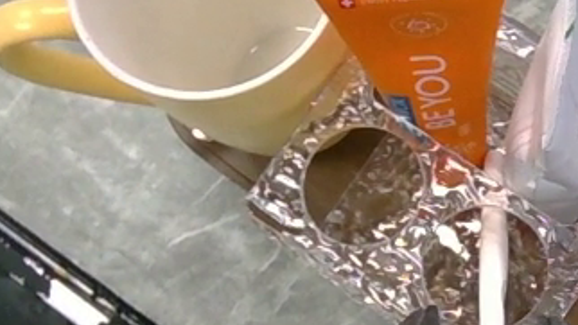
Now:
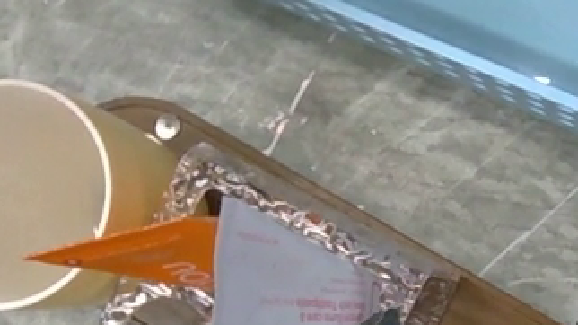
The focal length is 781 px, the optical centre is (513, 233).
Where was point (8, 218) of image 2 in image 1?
[170, 32]
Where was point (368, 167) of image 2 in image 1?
hidden
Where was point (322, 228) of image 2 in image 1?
hidden
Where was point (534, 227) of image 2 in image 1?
out of view
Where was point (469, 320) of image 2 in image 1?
out of view
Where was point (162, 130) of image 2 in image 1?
out of view
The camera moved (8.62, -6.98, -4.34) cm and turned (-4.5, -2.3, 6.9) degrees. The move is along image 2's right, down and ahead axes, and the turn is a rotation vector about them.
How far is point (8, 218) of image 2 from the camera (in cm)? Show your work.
In image 1: (170, 32)
Lens distortion: too large to triangulate
Depth by eye: about 30.9 cm
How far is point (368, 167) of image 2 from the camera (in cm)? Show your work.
In image 1: hidden, so can't triangulate
Depth by eye: about 39.0 cm
